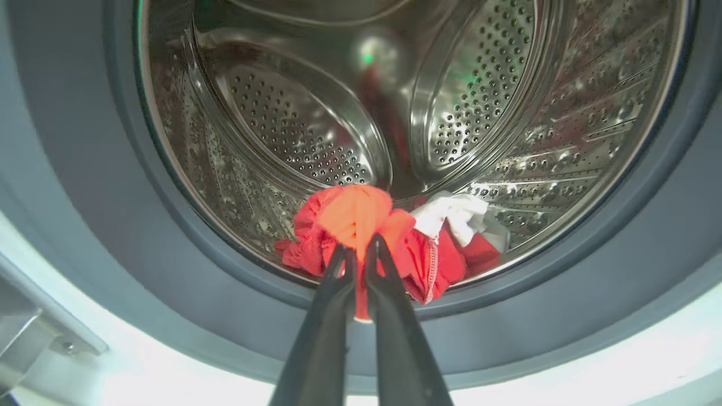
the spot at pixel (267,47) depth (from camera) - 14.7 in
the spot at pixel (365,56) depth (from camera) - 15.2 in
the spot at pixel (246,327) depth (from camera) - 7.1 in
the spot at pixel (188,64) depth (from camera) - 13.5 in
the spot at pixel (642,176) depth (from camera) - 6.6 in
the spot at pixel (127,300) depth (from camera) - 5.0 in
